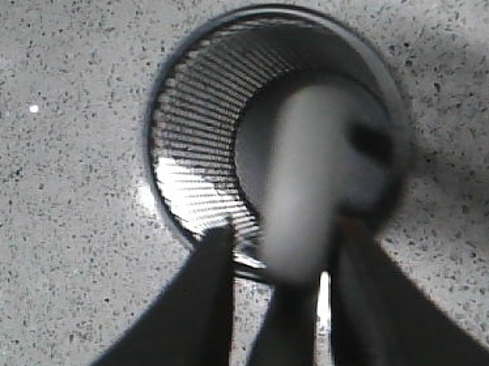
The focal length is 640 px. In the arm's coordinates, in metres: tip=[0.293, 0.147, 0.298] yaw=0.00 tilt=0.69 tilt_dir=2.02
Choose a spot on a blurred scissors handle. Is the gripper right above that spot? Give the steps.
Blurred scissors handle: at (306, 175)
Spot straight below the gripper: (287, 271)
Offset right in the image: about 0.005 m
Offset up in the image: about 0.017 m
Image right, in the arm's axes = (cos(yaw), sin(yaw)) = (cos(0.00), sin(0.00)) = (1.000, 0.000)
Image up, in the arm's axes = (-sin(yaw), cos(yaw)) = (0.000, 1.000)
Move = offset right * image right + offset up * image up = 0.005 * (1.000, 0.000) + 0.017 * (0.000, 1.000) = (0.005, 0.017) m
Goal = tip + move = (0.293, 0.147) + (0.005, 0.017) = (0.298, 0.164) m
Distance to move = sqrt(0.005^2 + 0.017^2) = 0.018 m
Lined up (within 0.02 m)? 0.018 < 0.02, so yes
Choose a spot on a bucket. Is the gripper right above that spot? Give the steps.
Bucket: at (200, 137)
Spot straight below the gripper: (287, 271)
Offset right in the image: about -0.078 m
Offset up in the image: about 0.052 m
Image right, in the arm's axes = (cos(yaw), sin(yaw)) = (cos(0.00), sin(0.00)) = (1.000, 0.000)
Image up, in the arm's axes = (-sin(yaw), cos(yaw)) = (0.000, 1.000)
Move = offset right * image right + offset up * image up = -0.078 * (1.000, 0.000) + 0.052 * (0.000, 1.000) = (-0.078, 0.052) m
Goal = tip + move = (0.293, 0.147) + (-0.078, 0.052) = (0.215, 0.199) m
Distance to move = sqrt((-0.078)^2 + 0.052^2) = 0.094 m
Lined up (within 0.02 m)? 0.094 >= 0.02, so no
